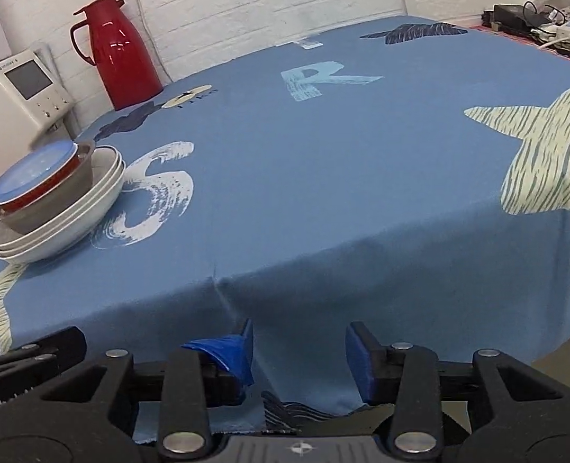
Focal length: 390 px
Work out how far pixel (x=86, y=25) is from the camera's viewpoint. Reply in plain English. 855 mm from the camera.
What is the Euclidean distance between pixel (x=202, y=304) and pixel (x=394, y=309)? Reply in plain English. About 123 mm apart.
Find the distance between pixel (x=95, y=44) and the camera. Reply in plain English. Pixel (x=95, y=44) sits about 824 mm away.
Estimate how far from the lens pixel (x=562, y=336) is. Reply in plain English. Maybe 275 mm.
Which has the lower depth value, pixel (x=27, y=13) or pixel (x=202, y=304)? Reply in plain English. Pretty sure it's pixel (x=202, y=304).
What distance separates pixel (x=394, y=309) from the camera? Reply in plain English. It's 247 mm away.
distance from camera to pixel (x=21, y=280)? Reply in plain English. The camera is 335 mm from pixel (x=21, y=280).
